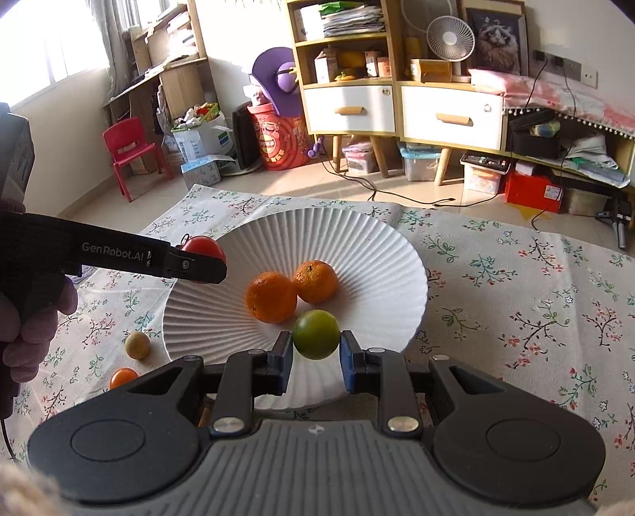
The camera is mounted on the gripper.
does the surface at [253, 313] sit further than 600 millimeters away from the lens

no

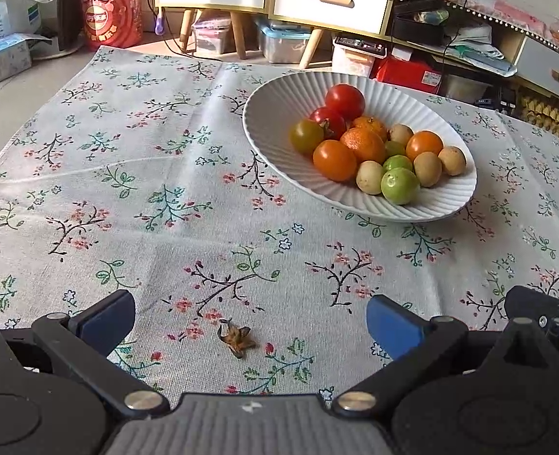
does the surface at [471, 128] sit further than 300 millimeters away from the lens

yes

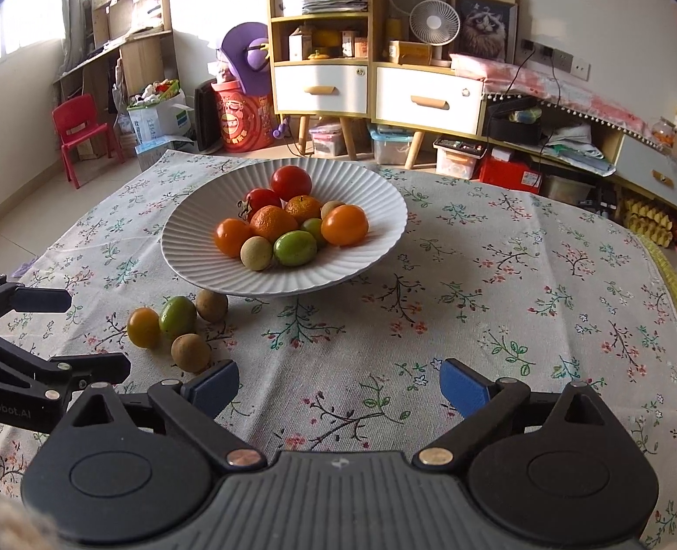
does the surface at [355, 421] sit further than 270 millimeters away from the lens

no

